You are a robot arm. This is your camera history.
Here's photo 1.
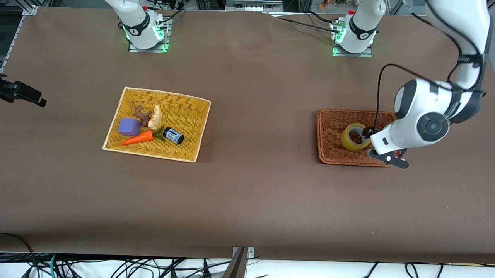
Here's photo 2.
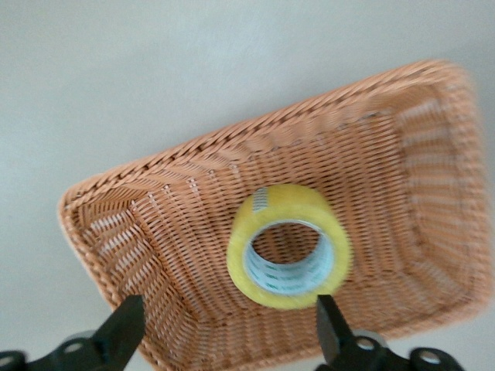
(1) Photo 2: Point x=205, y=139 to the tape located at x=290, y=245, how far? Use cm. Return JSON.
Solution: {"estimate_cm": 15.9}
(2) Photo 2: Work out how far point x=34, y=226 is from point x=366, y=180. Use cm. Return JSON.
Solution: {"estimate_cm": 35.1}
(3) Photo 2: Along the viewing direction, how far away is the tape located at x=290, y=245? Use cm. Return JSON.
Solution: {"estimate_cm": 32.4}
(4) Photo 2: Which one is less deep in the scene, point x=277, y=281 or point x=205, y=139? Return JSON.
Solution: {"estimate": "point x=205, y=139"}
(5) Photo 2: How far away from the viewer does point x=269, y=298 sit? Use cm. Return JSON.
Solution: {"estimate_cm": 28.6}
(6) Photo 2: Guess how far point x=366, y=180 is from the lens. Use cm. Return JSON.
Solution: {"estimate_cm": 29.6}
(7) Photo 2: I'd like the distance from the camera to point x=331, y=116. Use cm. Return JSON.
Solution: {"estimate_cm": 24.4}
